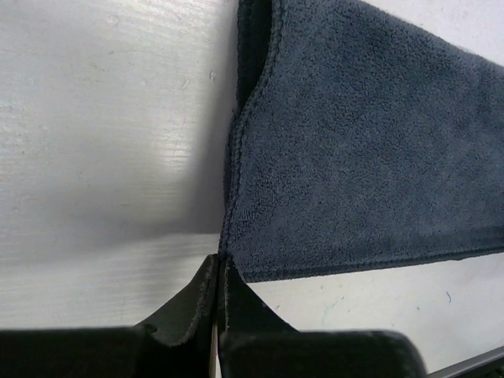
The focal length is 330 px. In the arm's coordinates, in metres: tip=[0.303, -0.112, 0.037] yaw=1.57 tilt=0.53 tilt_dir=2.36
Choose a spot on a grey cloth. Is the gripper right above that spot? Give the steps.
Grey cloth: pixel (364, 157)
Going straight down, the gripper lands at: (204, 228)
Offset right in the image ≈ 0.097 m
Offset up in the image ≈ 0.028 m
Image right, in the arm's axes = (cos(yaw), sin(yaw)) = (cos(1.57), sin(1.57)) = (0.001, 1.000)
Image up, in the arm's axes = (-sin(yaw), cos(yaw)) = (-1.000, 0.001)
Move = offset right × image right + offset up × image up = 0.097 × (0.001, 1.000) + 0.028 × (-1.000, 0.001) = (-0.028, 0.097) m
New position = tip + move = (0.303, -0.112) + (-0.028, 0.097) = (0.275, -0.015) m
Distance to move = √((-0.028)² + 0.097²) = 0.101 m
Lined up (within 0.02 m)? 0.101 ≥ 0.02, so no
